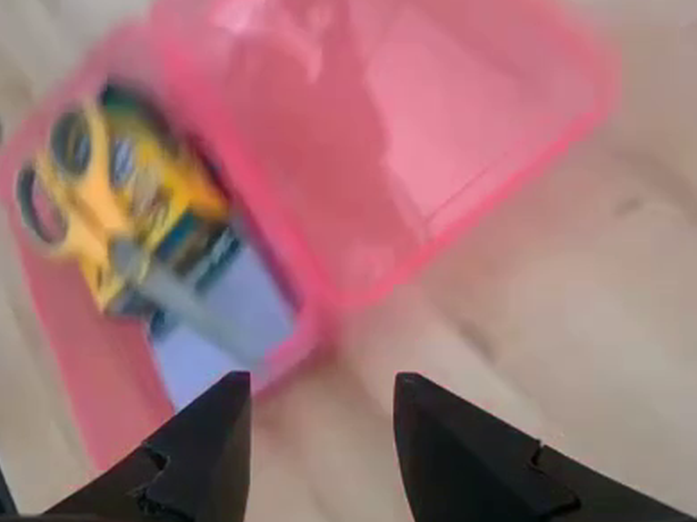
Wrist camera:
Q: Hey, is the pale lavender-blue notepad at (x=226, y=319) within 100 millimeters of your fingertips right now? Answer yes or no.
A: no
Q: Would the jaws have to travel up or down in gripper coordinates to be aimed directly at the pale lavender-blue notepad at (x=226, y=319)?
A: down
